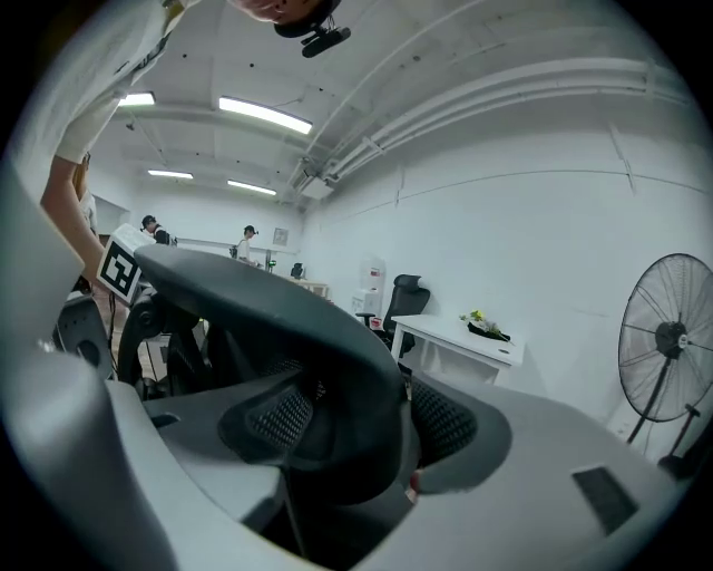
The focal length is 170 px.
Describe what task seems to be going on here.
Someone seems to be operating or testing a gripper device in a white room, but the exact task isn't clear.
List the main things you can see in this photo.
I can see a dark gripper, a black-and-white square marker, a few people, a black office chair, a white table with a plant on it, a water dispenser, a large fan, and ceiling lights.
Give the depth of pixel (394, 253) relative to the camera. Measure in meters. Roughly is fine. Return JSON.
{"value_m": 2.3}
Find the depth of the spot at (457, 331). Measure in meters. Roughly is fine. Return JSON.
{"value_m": 1.2}
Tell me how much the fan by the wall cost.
I can't tell what the fan cost from a photo.
